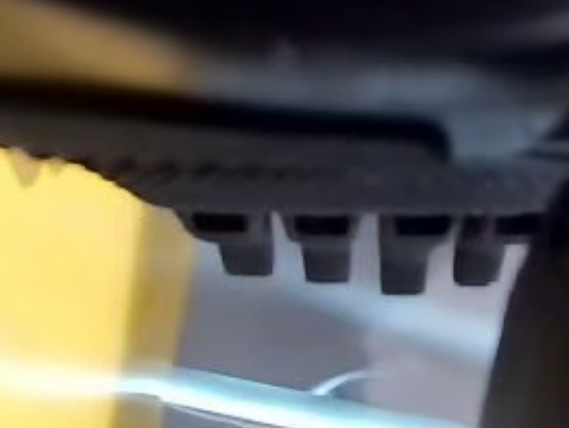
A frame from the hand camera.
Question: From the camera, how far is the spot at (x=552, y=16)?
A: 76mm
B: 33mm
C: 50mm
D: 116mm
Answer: C

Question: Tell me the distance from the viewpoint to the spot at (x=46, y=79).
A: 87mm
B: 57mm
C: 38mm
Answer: B

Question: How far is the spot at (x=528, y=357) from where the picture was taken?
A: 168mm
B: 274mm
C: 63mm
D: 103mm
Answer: C

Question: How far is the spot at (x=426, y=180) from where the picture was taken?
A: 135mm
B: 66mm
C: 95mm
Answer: B

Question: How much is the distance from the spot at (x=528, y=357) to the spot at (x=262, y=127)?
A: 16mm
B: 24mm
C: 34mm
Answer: C

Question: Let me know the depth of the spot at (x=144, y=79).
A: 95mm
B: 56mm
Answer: B

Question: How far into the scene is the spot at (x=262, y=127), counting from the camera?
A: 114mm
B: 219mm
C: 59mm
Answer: C

